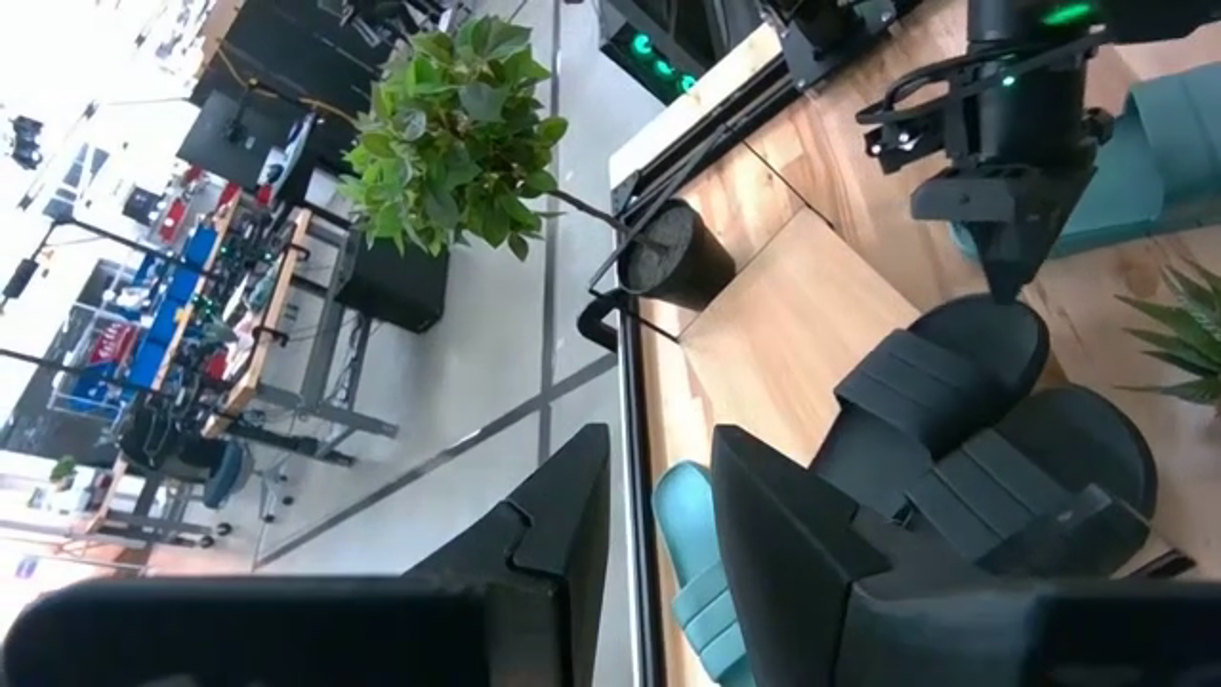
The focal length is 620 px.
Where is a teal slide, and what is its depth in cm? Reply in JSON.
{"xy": [1151, 197], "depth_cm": 41.4}
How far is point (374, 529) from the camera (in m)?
3.48
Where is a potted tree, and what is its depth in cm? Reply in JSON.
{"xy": [451, 153], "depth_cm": 48.4}
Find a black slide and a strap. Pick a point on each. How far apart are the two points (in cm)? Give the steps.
Black slide: at (951, 371), depth ≈ 40.0 cm
Strap: at (912, 384), depth ≈ 41.4 cm
Gap in the image plane ≈ 2.0 cm
Depth gap = 41.4 - 40.0 = 1.4 cm
Straight-line distance = sqrt(gap in the image plane^2 + depth gap^2) = sqrt(2.0^2 + 1.4^2) = 2.4 cm
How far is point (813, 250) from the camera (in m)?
0.60
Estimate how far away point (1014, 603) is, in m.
0.04
